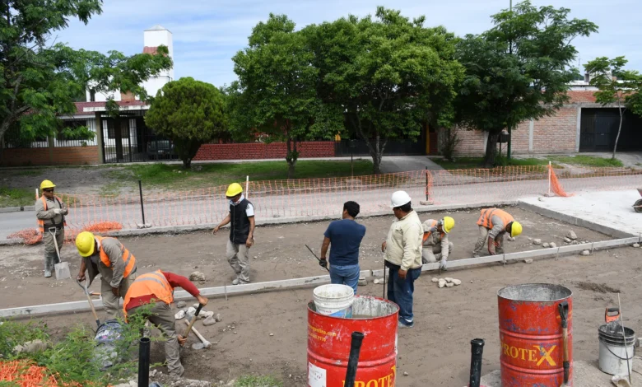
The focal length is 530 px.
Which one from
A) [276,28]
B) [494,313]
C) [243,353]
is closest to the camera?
[243,353]

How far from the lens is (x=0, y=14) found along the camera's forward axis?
19.0 metres

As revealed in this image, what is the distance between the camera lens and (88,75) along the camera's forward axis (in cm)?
2039

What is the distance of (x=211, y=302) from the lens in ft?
25.1

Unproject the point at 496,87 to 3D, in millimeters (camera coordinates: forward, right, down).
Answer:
(20250, 6655, -4005)

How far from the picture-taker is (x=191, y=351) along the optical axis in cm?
609

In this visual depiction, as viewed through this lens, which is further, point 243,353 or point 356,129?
point 356,129

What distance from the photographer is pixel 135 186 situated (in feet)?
68.2

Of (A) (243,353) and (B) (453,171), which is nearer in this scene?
(A) (243,353)

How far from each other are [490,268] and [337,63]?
38.1 ft

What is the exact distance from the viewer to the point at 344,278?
6.59m

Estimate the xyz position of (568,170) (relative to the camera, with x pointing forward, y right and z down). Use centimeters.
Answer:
(2408, 1114, -102)

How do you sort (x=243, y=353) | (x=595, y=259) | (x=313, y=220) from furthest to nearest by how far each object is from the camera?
(x=313, y=220) → (x=595, y=259) → (x=243, y=353)

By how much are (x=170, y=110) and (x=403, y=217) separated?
17.7 meters

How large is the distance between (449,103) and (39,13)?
15183 mm

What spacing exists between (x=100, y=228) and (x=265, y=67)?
872 centimetres

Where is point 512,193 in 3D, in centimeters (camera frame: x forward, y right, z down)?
(1698, 608, -1)

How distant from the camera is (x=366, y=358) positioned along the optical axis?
159 inches

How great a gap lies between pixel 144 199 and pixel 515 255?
1275cm

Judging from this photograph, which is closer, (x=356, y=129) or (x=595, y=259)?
(x=595, y=259)

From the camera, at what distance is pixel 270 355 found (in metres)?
5.98

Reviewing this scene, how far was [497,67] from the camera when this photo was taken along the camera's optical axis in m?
20.5

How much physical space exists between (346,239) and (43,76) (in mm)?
16410
